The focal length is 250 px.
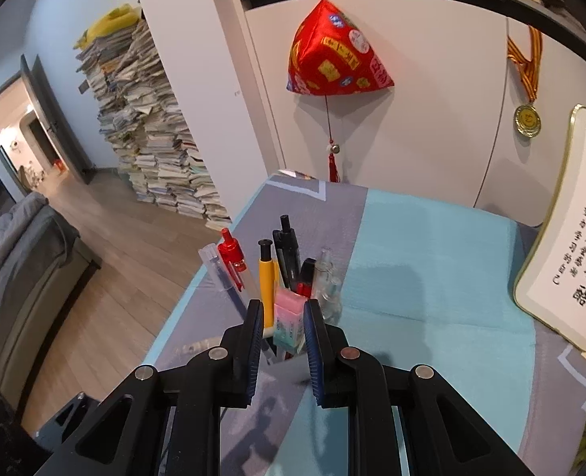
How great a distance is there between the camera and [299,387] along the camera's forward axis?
0.20 meters

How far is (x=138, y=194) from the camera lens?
1.40 meters

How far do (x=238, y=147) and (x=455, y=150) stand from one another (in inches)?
20.91

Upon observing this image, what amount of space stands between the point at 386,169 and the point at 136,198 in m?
1.69

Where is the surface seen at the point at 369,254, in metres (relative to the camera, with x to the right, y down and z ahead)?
(0.092, 0.019, 0.283)

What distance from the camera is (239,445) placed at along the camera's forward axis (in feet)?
0.54

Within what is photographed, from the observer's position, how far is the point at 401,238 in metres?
0.29

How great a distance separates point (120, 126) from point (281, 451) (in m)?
1.32

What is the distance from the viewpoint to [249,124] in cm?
54.1

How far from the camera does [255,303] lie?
114mm

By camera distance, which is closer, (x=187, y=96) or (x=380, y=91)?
(x=380, y=91)

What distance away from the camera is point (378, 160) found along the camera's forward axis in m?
0.54

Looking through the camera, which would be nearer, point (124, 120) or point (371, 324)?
point (371, 324)

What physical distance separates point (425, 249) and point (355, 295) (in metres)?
0.11

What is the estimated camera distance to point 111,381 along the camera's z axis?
0.70 metres

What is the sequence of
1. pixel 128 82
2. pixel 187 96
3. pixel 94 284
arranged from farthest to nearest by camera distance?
pixel 94 284
pixel 128 82
pixel 187 96

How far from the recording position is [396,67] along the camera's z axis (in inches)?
13.91

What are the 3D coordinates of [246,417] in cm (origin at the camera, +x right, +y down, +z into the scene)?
(-4.2, 17.0, 18.5)

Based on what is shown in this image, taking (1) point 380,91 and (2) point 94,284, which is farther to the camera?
(2) point 94,284

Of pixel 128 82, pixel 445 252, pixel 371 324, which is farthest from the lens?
pixel 128 82

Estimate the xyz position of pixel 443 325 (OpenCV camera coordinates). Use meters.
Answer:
(0.156, 0.089, 0.209)

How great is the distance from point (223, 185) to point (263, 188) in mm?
423

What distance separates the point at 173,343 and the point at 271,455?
16.7 centimetres
